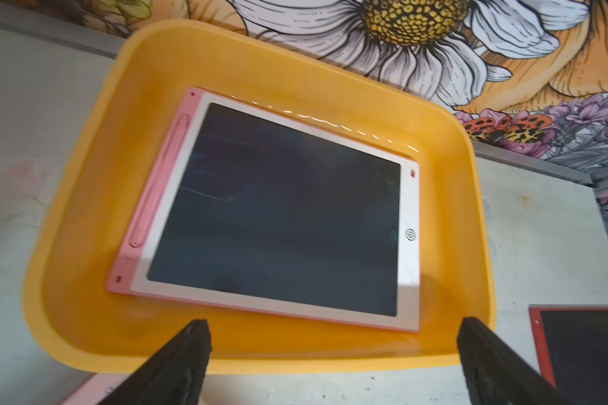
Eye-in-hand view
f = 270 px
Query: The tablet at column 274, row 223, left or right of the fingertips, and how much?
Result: 62 mm left
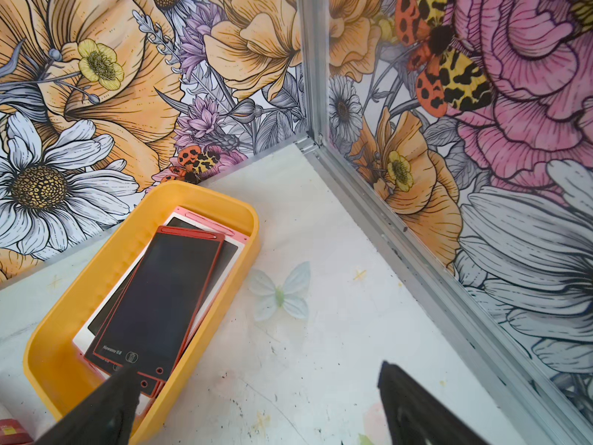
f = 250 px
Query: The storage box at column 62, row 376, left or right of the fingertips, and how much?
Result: 297 mm left
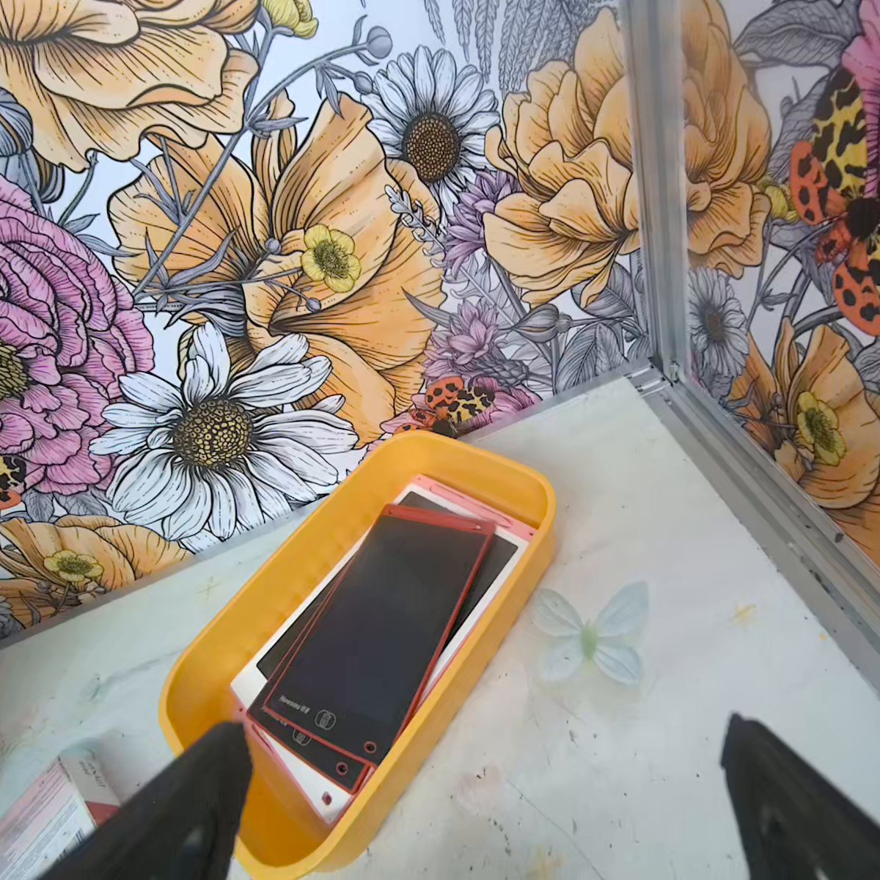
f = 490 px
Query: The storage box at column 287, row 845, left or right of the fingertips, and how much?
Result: 143 mm left
